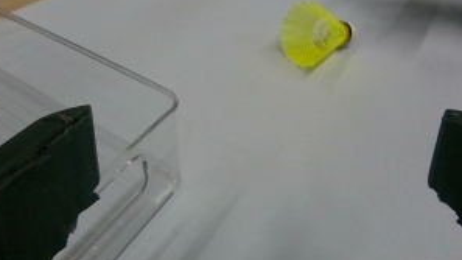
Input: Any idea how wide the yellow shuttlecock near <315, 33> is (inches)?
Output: 2.4 inches
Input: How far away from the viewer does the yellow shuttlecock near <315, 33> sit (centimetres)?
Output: 34.9 centimetres
